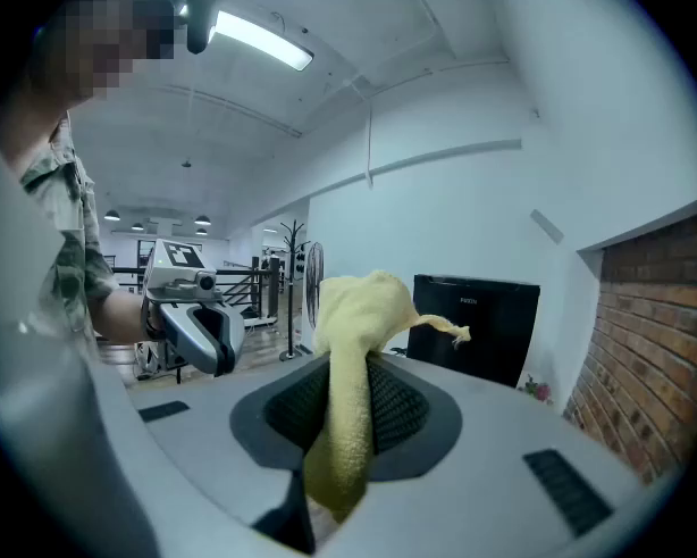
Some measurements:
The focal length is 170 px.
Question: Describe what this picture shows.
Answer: A gripper holds a yellow cloth in a white-walled room, with a person on the left holding another gripper-like device and a black box-shaped appliance in the background.

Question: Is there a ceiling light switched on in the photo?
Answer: Yes, a bright ceiling light is on near the top.

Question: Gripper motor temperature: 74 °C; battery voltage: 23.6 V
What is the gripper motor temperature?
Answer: 74 °C

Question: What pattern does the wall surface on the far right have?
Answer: It has a brick pattern.

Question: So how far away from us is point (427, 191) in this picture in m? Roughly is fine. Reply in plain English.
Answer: I'd say 1.2 m.

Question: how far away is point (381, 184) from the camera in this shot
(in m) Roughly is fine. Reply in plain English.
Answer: The depth is 1.4 m.

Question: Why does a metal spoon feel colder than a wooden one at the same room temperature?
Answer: Metal conducts heat away from your hand faster than wood does.

